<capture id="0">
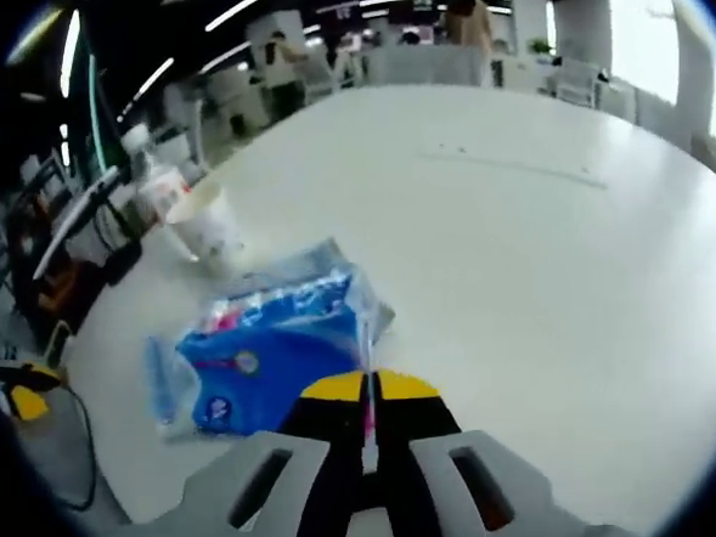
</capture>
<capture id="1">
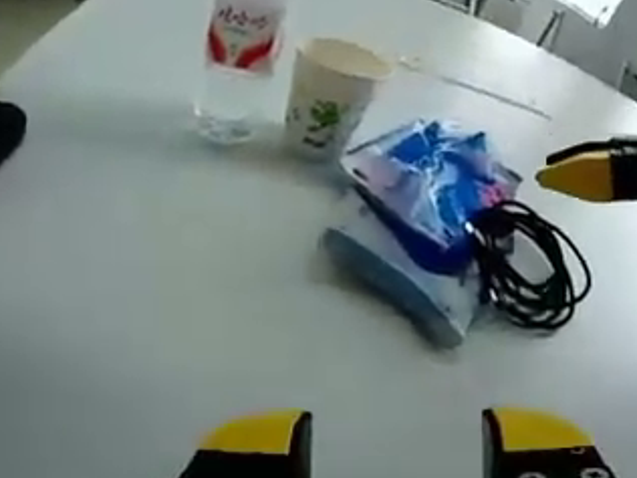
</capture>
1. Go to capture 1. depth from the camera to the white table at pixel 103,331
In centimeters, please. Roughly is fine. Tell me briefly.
Roughly 19 centimetres.
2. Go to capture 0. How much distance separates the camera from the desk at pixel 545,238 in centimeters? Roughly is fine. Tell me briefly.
Roughly 19 centimetres from the viewpoint.
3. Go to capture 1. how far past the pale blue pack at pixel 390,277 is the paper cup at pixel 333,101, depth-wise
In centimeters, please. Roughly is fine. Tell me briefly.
Approximately 5 centimetres.
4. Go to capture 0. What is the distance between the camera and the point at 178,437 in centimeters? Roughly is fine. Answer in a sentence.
It's 13 centimetres away.
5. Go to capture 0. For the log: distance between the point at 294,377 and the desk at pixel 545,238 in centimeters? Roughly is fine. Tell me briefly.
Close to 23 centimetres.
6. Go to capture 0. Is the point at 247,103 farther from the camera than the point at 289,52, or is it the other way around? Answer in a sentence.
The point at 247,103 is more distant.
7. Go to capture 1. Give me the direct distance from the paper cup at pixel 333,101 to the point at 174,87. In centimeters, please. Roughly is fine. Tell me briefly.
Roughly 15 centimetres.
